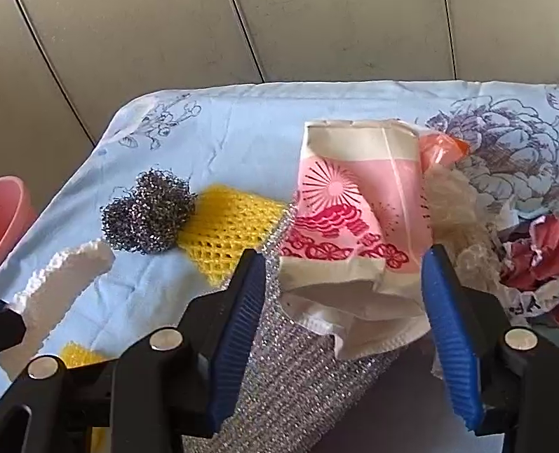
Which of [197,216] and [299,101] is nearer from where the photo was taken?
[197,216]

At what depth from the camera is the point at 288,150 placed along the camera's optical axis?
0.318 m

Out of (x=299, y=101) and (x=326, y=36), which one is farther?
(x=326, y=36)

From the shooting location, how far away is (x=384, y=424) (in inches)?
6.71

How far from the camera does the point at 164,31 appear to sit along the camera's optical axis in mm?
731

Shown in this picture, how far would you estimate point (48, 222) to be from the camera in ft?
1.154

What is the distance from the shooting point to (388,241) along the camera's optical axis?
147 mm

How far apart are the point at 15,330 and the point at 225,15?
69.2 centimetres

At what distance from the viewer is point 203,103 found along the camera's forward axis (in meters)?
0.379

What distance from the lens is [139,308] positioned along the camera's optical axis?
0.264 m

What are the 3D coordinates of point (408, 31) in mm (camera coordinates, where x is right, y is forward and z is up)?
(255, 772, 387)

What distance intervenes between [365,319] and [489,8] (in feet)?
2.861

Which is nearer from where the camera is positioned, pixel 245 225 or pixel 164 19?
pixel 245 225

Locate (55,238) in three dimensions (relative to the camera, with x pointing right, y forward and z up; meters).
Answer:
(-0.196, 0.344, -0.018)

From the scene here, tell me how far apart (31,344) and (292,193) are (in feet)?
0.629

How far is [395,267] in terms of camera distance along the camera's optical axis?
141 millimetres

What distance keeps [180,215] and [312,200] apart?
13.1 cm
